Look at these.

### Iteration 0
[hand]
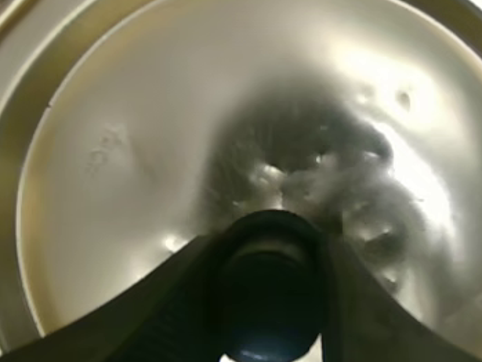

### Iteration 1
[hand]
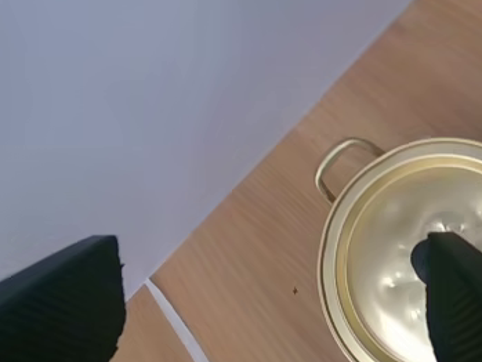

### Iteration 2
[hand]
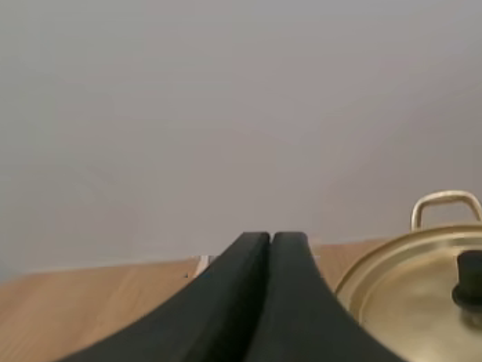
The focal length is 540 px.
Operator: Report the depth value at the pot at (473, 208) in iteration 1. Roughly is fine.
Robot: 12 in
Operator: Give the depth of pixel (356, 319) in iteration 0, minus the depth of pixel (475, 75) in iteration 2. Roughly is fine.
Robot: -14 in
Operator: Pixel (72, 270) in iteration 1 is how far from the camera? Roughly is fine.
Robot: 4 in
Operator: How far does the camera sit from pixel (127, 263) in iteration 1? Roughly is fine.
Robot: 20 in
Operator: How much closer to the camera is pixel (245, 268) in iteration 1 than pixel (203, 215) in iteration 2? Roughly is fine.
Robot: 3 in
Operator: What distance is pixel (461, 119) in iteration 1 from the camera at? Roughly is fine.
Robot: 15 in
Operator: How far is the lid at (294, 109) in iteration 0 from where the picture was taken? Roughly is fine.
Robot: 5 in
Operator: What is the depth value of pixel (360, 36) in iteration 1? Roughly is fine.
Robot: 17 in
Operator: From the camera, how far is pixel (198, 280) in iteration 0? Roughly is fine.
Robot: 4 in
